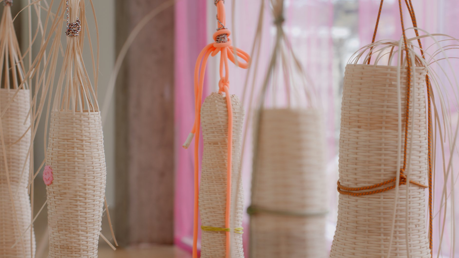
Input: Who's closer to the camera, the woven basket rim at (x=387, y=66) or point (x=209, y=179)? Format: JSON
Output: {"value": "woven basket rim at (x=387, y=66)"}
Input: Are the camera and the yellow twine wrap less than 300 centimeters apart? Format: JSON
Output: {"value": true}
Input: What's the depth of the cylindrical woven basket at (x=381, y=165) in this frame? Give it in centimeters. Format: JSON
Output: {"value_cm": 112.1}
Input: In this photo, does point (x=436, y=21) lie less than 100 centimeters from the point the shot was taken from? Format: JSON
Output: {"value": false}
Input: Tell me how far into the scene point (x=375, y=203) sits, measured from the camera. Give it in centimeters. Format: JSON
Output: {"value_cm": 112.6}
Input: Tell me the distance from the camera to point (x=377, y=93). Give it in centimeters. Format: JSON
Output: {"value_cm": 111.6}
